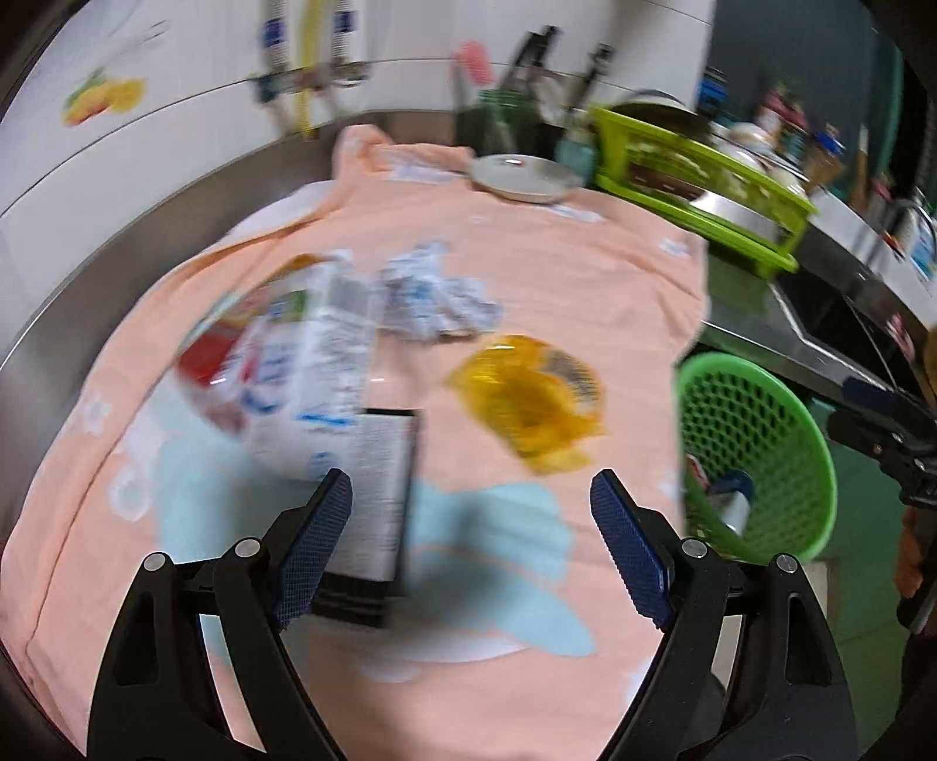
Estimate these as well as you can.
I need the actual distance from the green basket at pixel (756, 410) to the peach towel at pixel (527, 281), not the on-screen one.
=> 36.0 centimeters
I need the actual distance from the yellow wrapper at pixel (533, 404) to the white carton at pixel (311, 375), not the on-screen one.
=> 12.7 centimeters
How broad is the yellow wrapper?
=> 9.1 centimeters
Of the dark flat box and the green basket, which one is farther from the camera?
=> The green basket
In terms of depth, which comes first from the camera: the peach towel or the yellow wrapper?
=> The yellow wrapper
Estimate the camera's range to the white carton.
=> 15.7 centimeters
